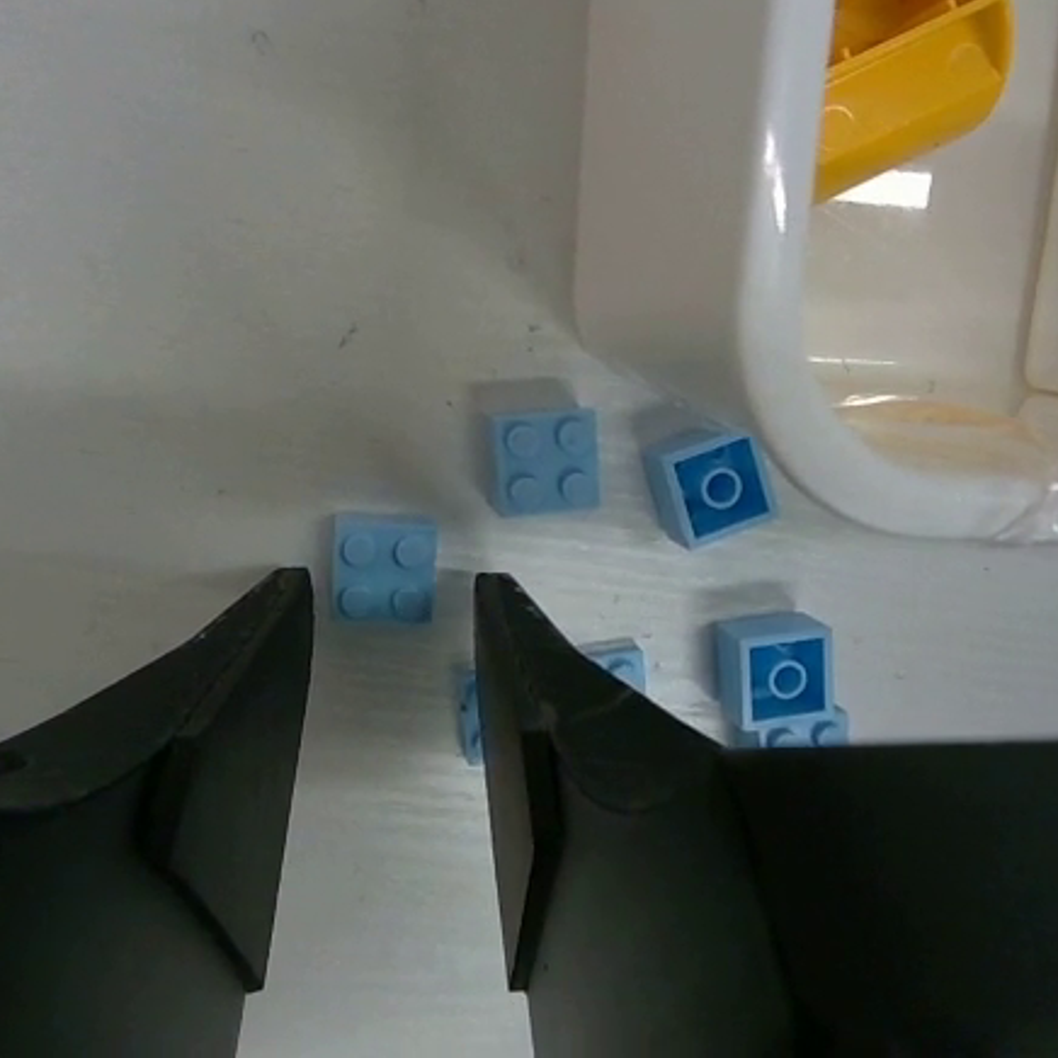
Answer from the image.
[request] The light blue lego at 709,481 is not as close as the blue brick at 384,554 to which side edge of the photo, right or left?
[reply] left
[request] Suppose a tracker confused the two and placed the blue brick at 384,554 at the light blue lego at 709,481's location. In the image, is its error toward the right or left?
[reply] right
